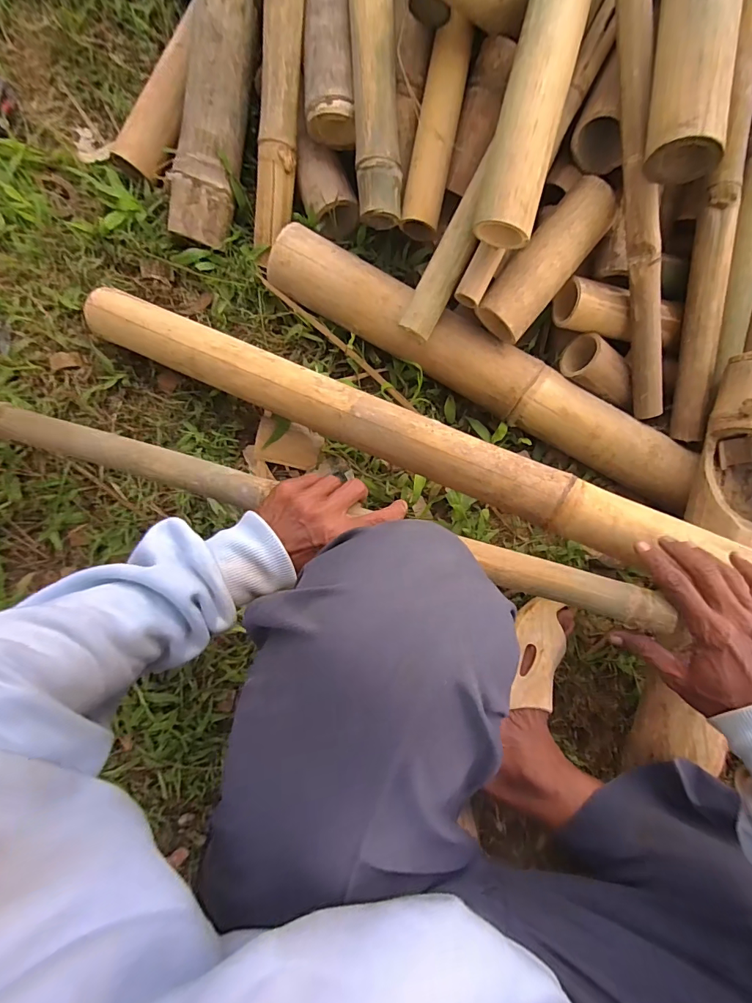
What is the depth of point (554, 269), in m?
0.488
